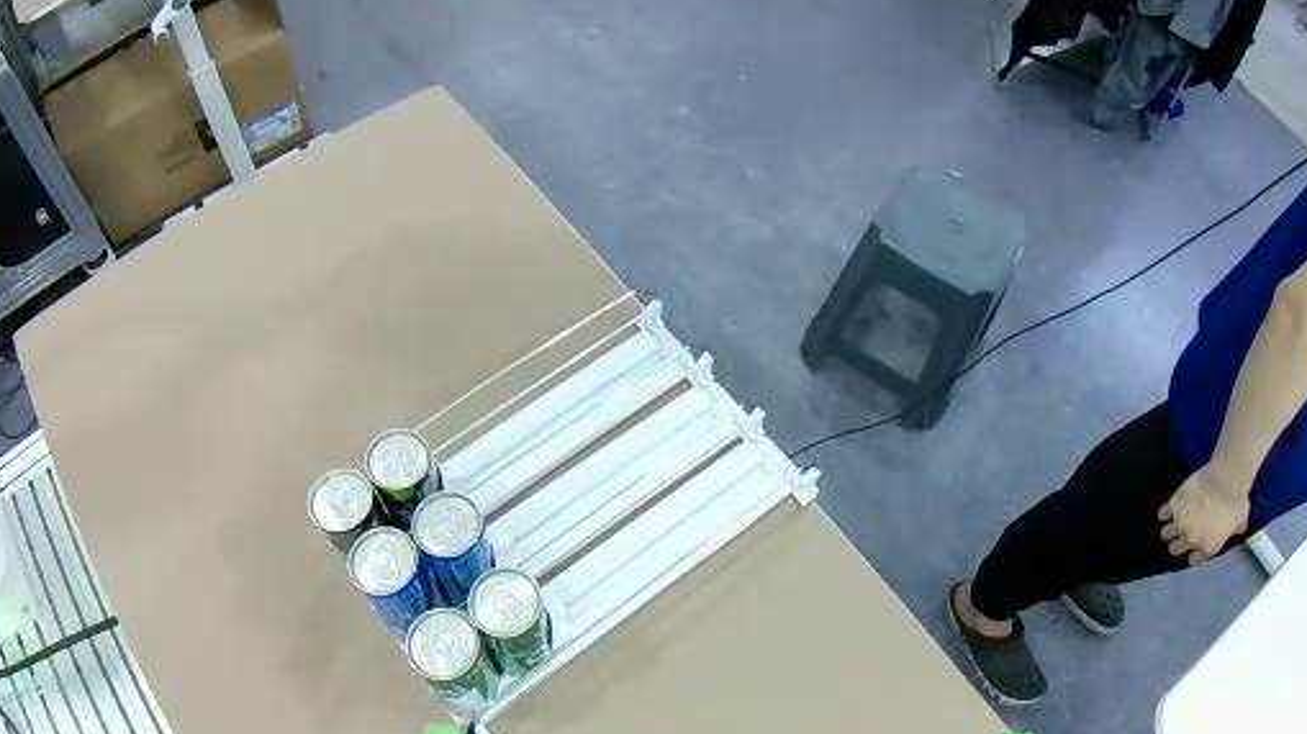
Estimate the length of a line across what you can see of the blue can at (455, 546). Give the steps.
True size ≈ 5.1 cm
Edges: (423, 558), (483, 536)
Size in the image = sqrt((483 - 423)^2 + (558 - 536)^2) = 64 px
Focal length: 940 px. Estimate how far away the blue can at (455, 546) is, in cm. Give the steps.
Distance = focal length * true size / size in the image = 940 * 5.1 / 64 = 74.9 cm
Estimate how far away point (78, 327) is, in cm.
94.0
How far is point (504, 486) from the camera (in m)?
0.85
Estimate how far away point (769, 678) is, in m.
0.77
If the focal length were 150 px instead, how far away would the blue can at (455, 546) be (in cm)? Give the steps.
Distance = focal length * true size / size in the image = 150 * 5.1 / 64 = 12.0 cm
